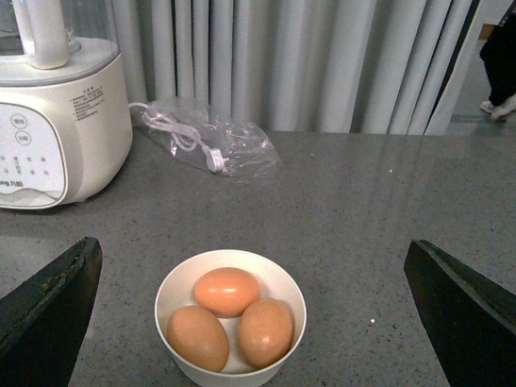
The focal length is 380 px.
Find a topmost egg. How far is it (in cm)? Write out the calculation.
Position in the image: (225, 290)
Opposite edges: (209, 271), (244, 309)
Apparent size = √((244 − 209)² + (309 − 271)²) = 52 px
True size ≈ 4.4 cm
Depth = focal length × true size ÷ apparent size = 380 × 4.4 ÷ 52 = 32.2 cm
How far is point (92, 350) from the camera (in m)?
0.31
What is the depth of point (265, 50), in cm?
63.2
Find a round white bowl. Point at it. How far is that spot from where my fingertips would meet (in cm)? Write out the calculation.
Where the fingertips would meet: pixel (246, 250), depth ≈ 10.0 cm
Round white bowl: pixel (174, 294), depth ≈ 31.8 cm
Ahead = object depth − fingertip depth = 31.8 − 10.0 = 21.8 cm
Right of the fingertips ≈ -4.3 cm
Down from the fingertips ≈ 8.7 cm
Straight-line distance = √(ahead² + right² + down²) = √(21.8² + (-4.3)² + 8.7²) = 23.9 cm
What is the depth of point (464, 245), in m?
0.42
